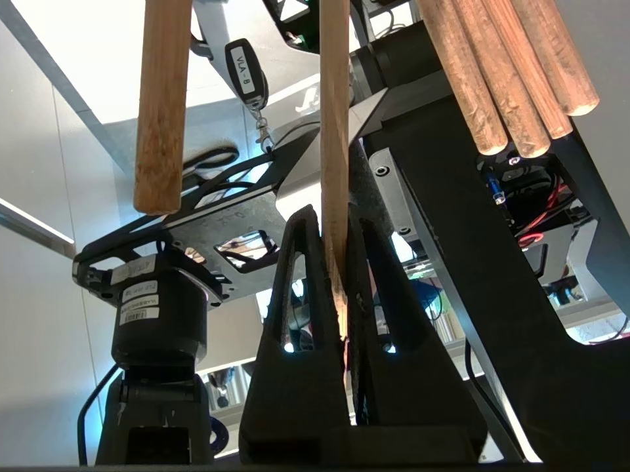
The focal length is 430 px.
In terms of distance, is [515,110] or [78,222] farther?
[78,222]

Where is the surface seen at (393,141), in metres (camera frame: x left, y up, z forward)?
(-0.057, 0.071, 0.323)

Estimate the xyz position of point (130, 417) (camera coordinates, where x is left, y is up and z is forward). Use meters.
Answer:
(0.156, -0.153, 0.347)

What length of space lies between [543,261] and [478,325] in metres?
0.258

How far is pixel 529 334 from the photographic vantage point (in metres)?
0.224

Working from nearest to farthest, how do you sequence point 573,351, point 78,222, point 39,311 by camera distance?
point 573,351
point 39,311
point 78,222

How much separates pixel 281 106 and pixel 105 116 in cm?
54.8

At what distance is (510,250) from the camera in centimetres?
25.0

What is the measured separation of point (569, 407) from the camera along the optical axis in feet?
0.662

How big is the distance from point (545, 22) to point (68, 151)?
896 millimetres

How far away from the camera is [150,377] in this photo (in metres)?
0.366

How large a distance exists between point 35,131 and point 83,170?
0.190 m

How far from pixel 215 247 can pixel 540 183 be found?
1.024 ft

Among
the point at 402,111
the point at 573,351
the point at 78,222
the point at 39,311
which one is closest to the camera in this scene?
the point at 573,351

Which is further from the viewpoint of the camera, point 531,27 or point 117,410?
point 117,410

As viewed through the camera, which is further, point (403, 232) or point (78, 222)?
point (78, 222)

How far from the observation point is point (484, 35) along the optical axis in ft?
0.356

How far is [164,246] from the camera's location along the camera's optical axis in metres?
0.393

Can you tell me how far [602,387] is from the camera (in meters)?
0.202

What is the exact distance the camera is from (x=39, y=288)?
54.7 centimetres

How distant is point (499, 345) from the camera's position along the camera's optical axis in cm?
22.6

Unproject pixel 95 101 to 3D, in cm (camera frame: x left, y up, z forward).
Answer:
(53.2, 32.3, 99.8)

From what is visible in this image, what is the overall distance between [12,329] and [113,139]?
790 mm
